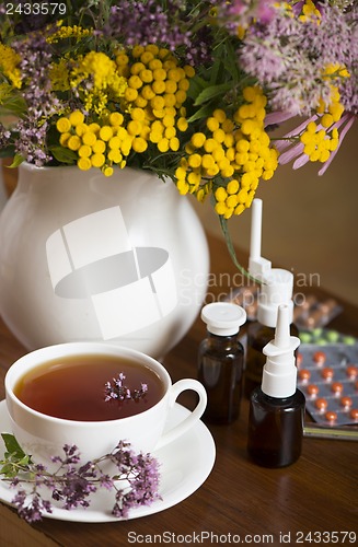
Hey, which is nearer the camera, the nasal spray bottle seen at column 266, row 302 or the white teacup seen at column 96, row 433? The white teacup is closer to the camera.
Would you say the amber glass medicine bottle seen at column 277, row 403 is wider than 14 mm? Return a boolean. True
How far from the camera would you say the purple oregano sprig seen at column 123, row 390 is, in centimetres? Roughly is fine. I'd say 73 cm.
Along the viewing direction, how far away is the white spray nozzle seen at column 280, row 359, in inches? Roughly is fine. It's 29 in away.
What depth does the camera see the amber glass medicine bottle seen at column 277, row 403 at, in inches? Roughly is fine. Approximately 30 in.
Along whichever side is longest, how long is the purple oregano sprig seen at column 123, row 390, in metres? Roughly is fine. About 0.02 m, I think.
